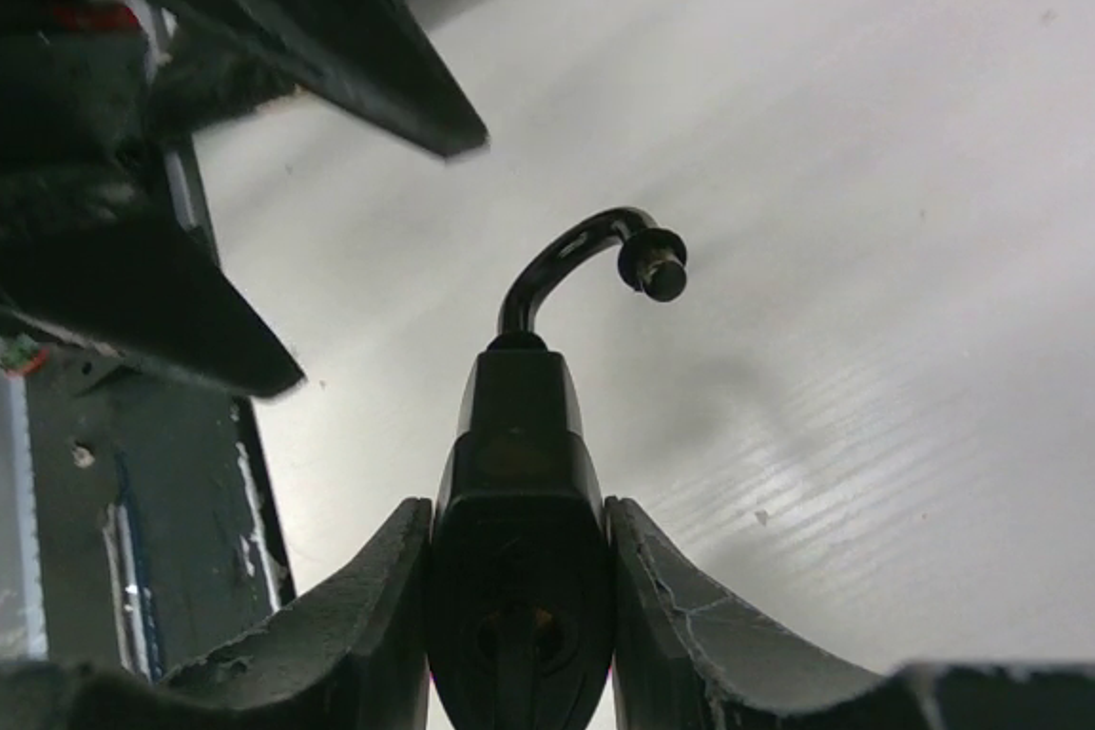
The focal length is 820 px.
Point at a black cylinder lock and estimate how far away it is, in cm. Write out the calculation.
Pixel: (521, 571)
Endpoints: (437, 502), (605, 535)
Apparent size = √((605 - 437)² + (535 - 502)²) = 171 px
True size ≈ 2.4 cm
Distance from the camera = focal length × true size / apparent size = 820 × 2.4 / 171 = 11.5 cm
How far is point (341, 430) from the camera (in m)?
0.292
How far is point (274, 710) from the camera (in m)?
0.055
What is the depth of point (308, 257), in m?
0.325
